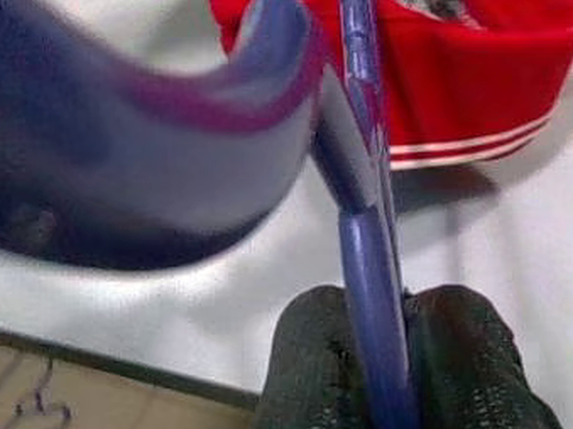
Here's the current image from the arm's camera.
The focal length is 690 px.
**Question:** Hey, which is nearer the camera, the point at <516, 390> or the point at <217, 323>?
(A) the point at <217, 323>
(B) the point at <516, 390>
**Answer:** (B)

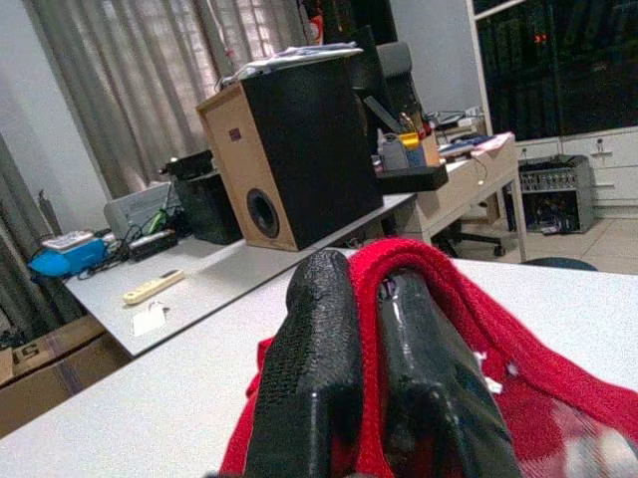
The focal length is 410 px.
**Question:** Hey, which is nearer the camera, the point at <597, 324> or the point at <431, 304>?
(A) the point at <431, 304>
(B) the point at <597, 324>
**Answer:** (A)

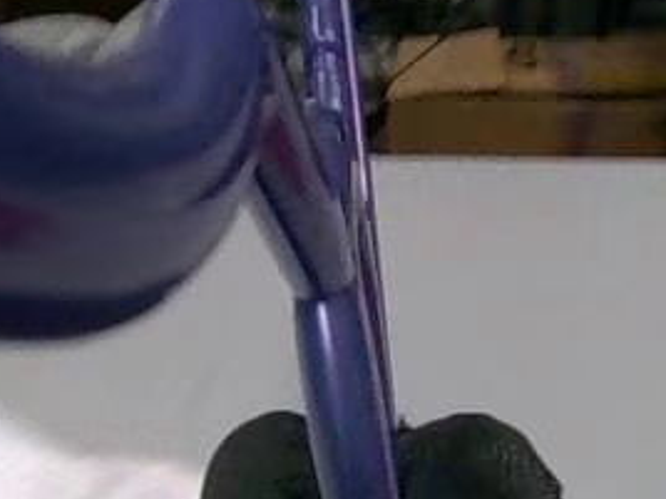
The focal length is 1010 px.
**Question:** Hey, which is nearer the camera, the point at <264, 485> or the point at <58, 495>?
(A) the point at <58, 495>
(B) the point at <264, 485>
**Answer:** (B)

